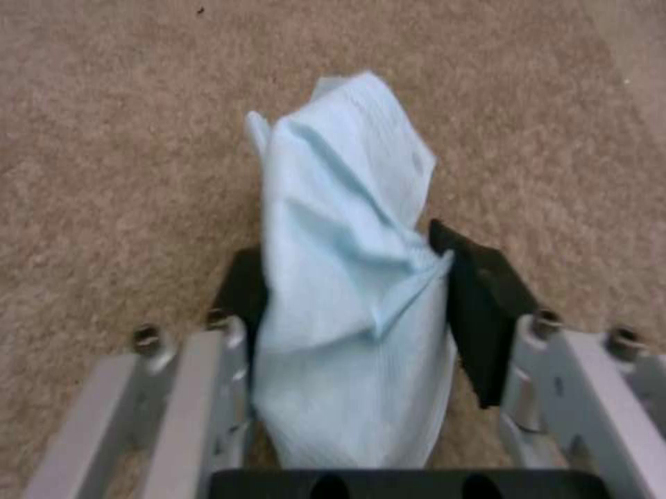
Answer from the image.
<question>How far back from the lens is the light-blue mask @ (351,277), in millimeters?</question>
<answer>112 millimeters.</answer>
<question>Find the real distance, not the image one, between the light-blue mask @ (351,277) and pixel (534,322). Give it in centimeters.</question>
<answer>5.4 centimeters.</answer>
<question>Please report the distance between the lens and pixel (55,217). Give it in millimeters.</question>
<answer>139 millimeters.</answer>
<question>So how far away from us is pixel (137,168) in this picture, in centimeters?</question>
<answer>15.5 centimeters.</answer>
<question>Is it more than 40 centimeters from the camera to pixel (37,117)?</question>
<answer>No.</answer>
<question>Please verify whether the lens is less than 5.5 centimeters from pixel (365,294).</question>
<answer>No.</answer>
